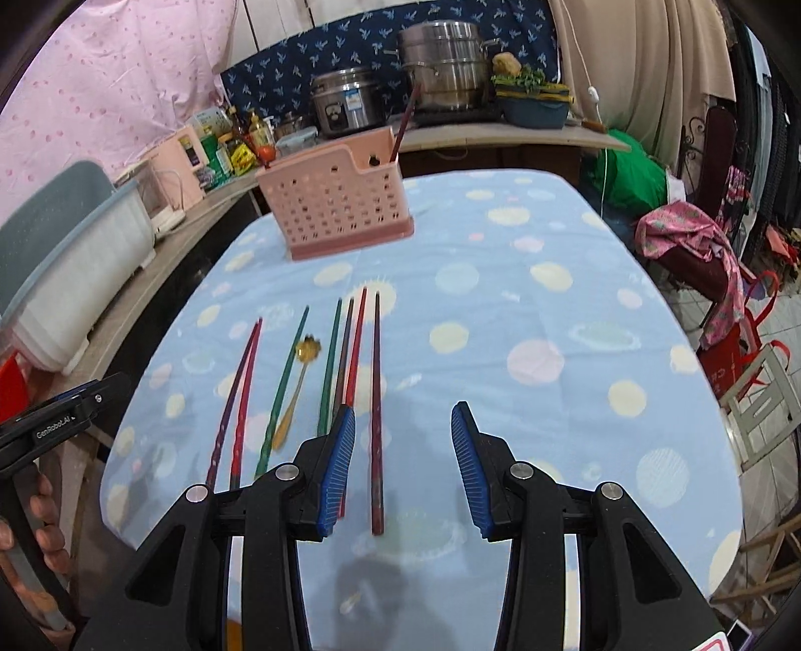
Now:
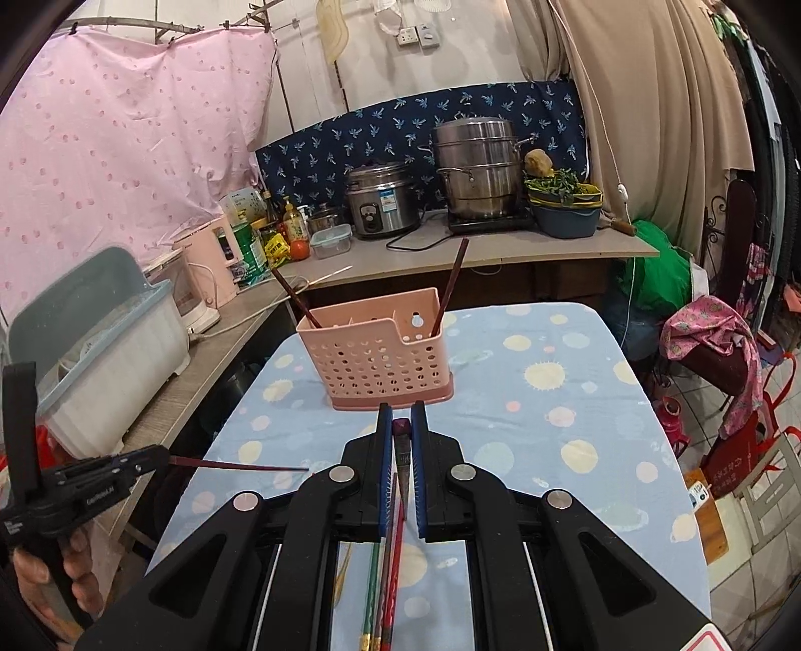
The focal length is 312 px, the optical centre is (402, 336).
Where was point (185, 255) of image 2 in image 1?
[151, 164]
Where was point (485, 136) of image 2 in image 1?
[451, 35]
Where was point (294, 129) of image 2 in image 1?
[259, 49]
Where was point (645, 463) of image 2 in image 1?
[626, 290]
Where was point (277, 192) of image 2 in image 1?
[242, 108]
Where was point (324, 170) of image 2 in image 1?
[289, 82]
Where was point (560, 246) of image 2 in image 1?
[527, 132]
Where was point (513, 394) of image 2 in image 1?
[476, 228]
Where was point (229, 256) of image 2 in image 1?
[195, 162]
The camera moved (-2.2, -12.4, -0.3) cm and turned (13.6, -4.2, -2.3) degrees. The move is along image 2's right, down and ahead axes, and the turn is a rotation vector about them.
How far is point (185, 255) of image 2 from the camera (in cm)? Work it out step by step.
In image 1: (151, 164)
Lens distortion: too large to triangulate
Estimated depth: about 66.8 cm
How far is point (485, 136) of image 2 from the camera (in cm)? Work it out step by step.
In image 1: (451, 35)
Lens distortion: too large to triangulate
Estimated depth: about 74.2 cm
